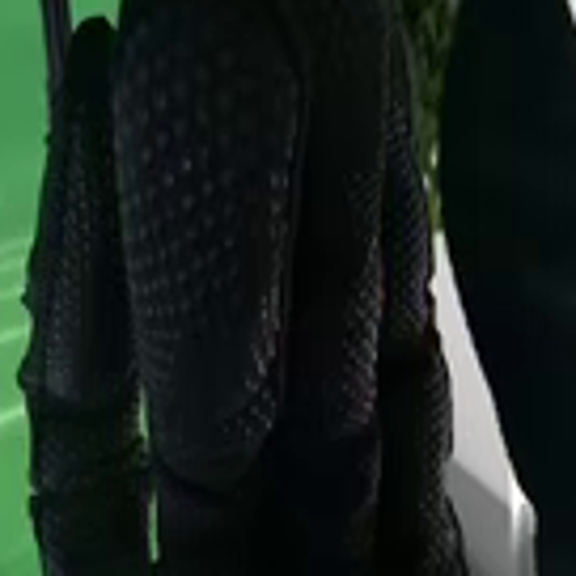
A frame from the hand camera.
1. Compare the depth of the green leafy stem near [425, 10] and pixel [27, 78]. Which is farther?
the green leafy stem near [425, 10]
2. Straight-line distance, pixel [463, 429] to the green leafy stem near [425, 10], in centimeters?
approx. 153.1 centimeters
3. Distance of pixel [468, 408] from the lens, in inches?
approx. 127.0 inches
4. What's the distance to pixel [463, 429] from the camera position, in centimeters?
approx. 324.3 centimeters
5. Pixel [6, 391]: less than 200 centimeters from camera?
yep
